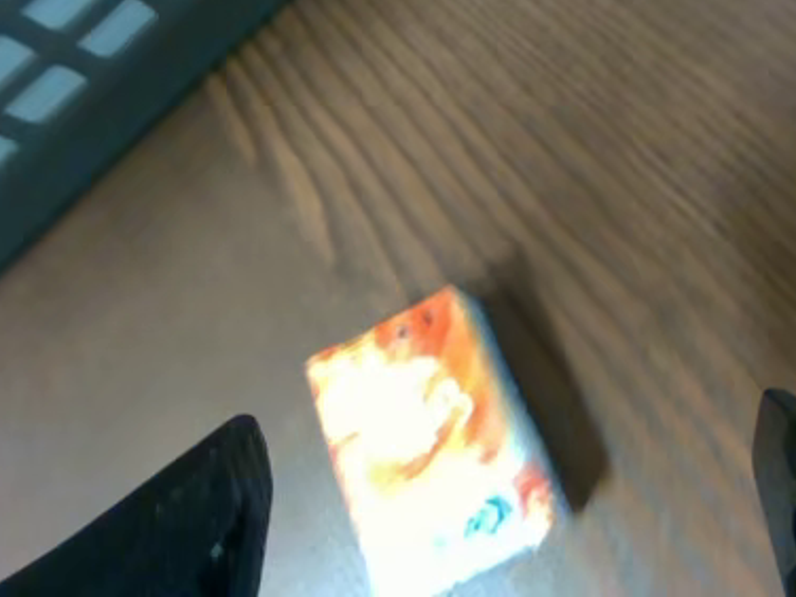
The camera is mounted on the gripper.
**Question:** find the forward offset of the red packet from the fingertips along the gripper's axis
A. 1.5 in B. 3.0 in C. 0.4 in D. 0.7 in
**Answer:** B

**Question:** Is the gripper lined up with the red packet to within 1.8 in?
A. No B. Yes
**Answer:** A

